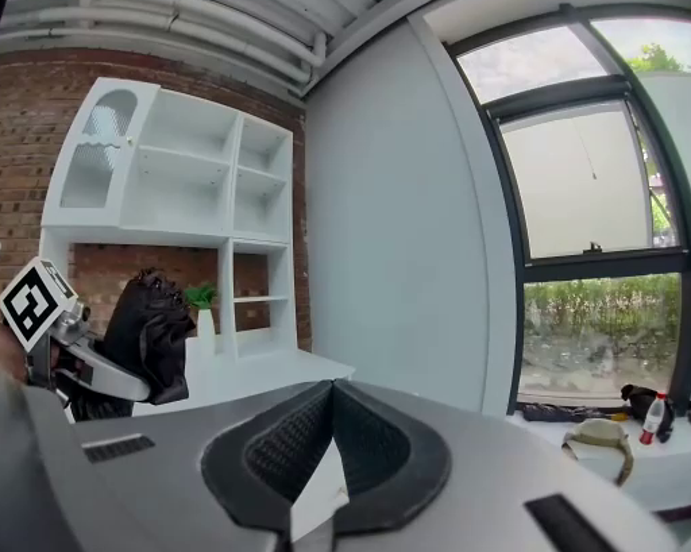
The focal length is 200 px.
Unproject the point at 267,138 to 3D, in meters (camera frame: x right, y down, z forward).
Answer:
(-0.430, -0.787, 0.985)

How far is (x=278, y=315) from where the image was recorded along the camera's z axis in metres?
1.004

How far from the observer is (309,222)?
138.1 cm

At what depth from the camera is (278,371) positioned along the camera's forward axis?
660 mm

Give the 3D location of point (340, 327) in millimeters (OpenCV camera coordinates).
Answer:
(-26, 301, 1171)

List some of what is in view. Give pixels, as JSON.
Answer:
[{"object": "umbrella", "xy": [151, 324]}]

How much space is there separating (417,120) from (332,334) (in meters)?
1.247

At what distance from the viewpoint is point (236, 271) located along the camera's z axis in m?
1.034

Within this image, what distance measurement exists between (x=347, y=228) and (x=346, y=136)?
1.988 ft

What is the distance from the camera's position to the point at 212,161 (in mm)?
698

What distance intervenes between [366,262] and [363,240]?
0.380ft

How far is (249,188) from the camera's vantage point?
0.974 metres

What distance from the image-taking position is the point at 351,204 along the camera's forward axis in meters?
1.120

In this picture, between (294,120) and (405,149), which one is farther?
(294,120)

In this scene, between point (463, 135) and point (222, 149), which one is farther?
point (222, 149)

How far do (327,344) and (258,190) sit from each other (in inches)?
39.68

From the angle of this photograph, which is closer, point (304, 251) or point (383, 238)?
point (383, 238)

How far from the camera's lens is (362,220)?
1066 mm
